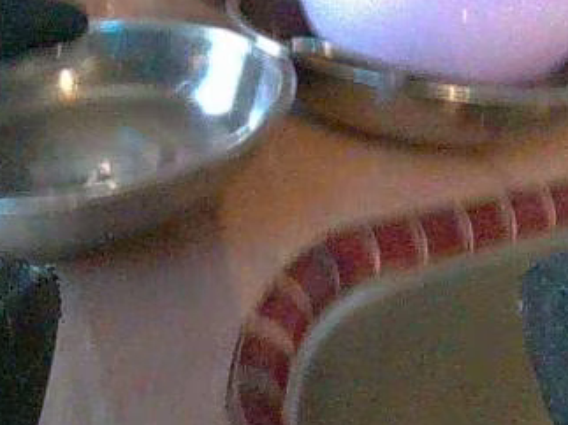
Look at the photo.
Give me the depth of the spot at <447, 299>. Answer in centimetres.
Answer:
I'd estimate 26.2 centimetres.
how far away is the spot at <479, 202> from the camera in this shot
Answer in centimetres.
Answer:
26.9 centimetres.
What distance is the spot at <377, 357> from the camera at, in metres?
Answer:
It's roughly 0.251 metres from the lens.
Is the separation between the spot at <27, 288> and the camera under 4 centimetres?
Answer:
No
